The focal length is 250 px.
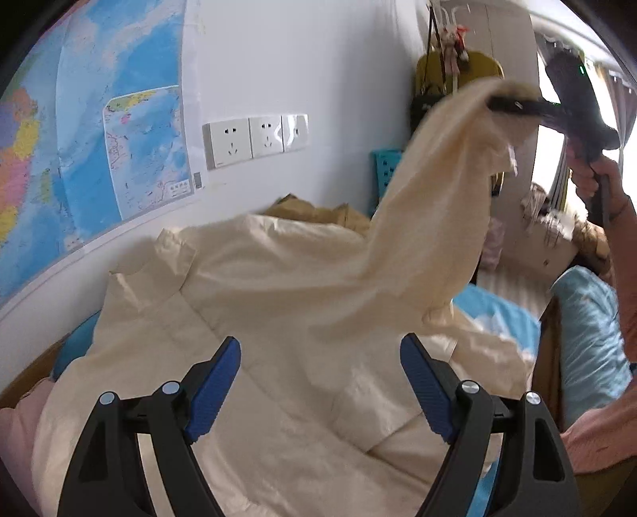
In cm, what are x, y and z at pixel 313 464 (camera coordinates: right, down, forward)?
(-0.6, 15.6, 15.0)

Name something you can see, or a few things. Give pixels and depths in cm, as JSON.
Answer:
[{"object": "blue bedsheet", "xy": [498, 314], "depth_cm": 32.0}, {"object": "large cream cotton jacket", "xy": [286, 318], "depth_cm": 26.4}]

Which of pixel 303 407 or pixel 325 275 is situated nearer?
pixel 303 407

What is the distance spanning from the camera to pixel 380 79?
0.629m

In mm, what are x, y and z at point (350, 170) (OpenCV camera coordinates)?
(91, -302, 699)

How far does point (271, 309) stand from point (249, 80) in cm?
40.9

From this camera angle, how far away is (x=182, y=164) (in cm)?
32.4

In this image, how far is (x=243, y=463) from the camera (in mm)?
146

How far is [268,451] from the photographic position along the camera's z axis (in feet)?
0.516

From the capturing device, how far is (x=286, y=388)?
0.671 feet

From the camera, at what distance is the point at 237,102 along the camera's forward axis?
0.346 m

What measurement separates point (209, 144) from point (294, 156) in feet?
0.722

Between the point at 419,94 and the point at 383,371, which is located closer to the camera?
the point at 383,371

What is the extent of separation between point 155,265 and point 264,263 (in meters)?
0.153

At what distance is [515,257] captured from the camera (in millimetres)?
1508

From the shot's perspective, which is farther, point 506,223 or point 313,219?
point 506,223

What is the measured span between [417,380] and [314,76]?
2.035 feet

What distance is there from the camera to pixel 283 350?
0.778ft
